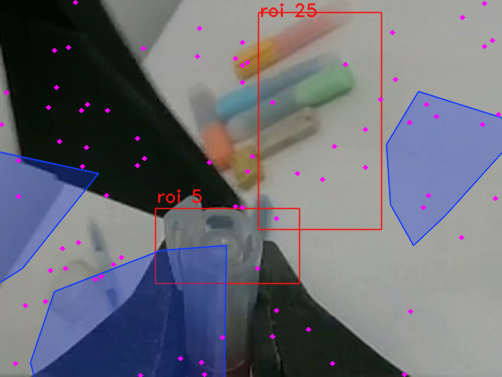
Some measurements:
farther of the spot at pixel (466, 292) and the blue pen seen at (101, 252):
the blue pen seen at (101, 252)
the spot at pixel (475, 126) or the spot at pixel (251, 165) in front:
the spot at pixel (475, 126)
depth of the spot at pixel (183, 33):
74.1 centimeters
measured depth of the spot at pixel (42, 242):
70.7 centimeters
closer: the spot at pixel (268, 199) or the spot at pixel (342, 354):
the spot at pixel (342, 354)
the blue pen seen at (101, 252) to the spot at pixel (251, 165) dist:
17.3 centimeters
